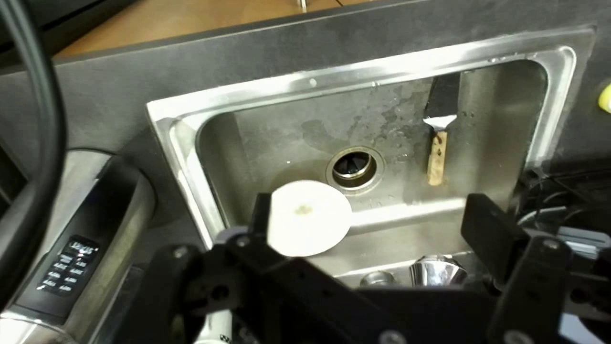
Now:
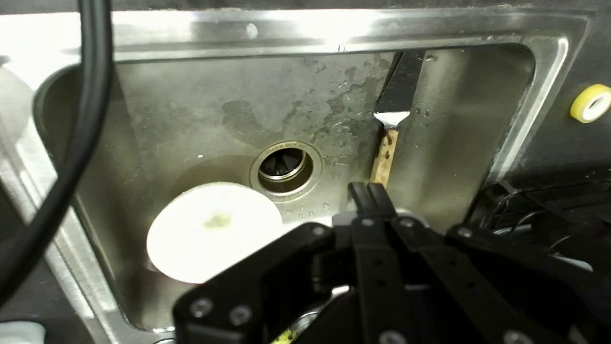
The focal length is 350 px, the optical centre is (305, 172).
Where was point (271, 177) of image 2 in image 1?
[343, 176]
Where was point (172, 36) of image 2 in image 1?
[267, 92]
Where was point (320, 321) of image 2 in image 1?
on the gripper
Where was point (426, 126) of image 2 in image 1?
[473, 126]
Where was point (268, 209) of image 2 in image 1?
[340, 201]
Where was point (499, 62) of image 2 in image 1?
[521, 70]
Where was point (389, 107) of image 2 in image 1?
[436, 113]
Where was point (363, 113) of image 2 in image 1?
[414, 120]
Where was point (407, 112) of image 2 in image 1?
[454, 116]
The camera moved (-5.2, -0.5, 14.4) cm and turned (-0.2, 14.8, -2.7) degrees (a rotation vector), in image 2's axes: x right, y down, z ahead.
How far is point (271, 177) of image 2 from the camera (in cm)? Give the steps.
Match in image 1: (343, 176)
Lens distortion: small
Corrected for the turn = (343, 176) rotated by (0.2, -14.8, 2.7) degrees = (252, 174)
Parallax in x = 252 − 271 = -19 px
Pixels from centre = 252 − 305 = -53 px
Depth = (focal length × move right − pixels from centre × move ahead) ÷ parallax = (350 × (-5.2) − (-53) × 14.4) ÷ (-19) = (-1820 − (-763.2)) ÷ (-19) = -1056.8 ÷ (-19) = 55.6 cm
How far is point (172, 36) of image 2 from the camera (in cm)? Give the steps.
Match in image 1: (267, 92)
Lens distortion: small
Corrected for the turn = (267, 92) rotated by (0.2, -14.8, 2.7) degrees = (175, 82)
Parallax in y = 82 − 36 = 46 px
Pixels from centre = 82 − 172 = -90 px
Depth = (focal length × move down − pixels from centre × move ahead) ÷ parallax = (350 × (-0.5) − (-90) × 14.4) ÷ 46 = (-175 − (-1296)) ÷ 46 = 1121 ÷ 46 = 24.4 cm
